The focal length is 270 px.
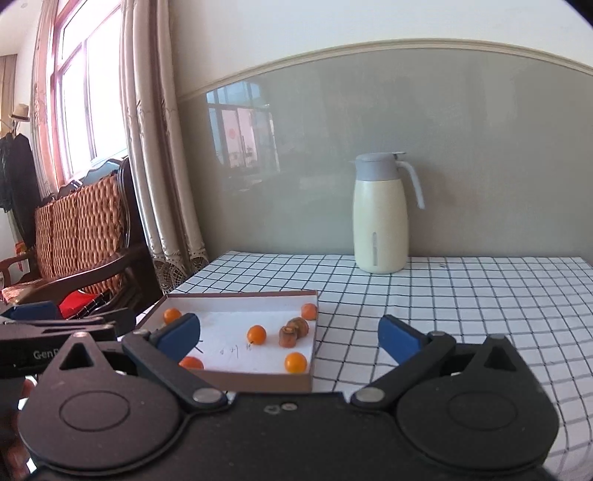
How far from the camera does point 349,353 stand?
0.401 m

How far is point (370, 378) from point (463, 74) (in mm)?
690

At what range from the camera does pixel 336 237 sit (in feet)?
2.481

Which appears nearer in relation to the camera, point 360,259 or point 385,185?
point 385,185

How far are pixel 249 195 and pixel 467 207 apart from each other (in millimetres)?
613

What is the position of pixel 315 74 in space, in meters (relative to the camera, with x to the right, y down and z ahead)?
(0.066, -0.462, 0.612)

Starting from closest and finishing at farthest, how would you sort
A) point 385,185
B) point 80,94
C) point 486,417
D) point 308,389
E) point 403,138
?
point 486,417, point 308,389, point 385,185, point 403,138, point 80,94

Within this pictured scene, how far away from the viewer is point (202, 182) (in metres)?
0.864

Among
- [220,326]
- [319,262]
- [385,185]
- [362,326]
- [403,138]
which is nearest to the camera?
[362,326]

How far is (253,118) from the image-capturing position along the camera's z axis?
722 millimetres

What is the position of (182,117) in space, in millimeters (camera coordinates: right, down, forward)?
(-363, -456, 808)

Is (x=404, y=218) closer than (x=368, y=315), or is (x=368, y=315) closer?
(x=368, y=315)

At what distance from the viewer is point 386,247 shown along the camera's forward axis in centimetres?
58.7

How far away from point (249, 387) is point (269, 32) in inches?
33.66

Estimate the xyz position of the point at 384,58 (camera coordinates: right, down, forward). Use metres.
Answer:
(0.232, -0.477, 0.530)

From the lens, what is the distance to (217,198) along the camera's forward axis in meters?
0.863

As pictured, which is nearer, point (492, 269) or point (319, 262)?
point (492, 269)

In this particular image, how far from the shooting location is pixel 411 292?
0.523m

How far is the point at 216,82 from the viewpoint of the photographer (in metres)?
0.722

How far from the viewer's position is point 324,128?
661 millimetres

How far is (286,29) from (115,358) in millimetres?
836

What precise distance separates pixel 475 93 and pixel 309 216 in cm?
56.8

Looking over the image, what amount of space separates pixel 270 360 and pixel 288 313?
0.419ft
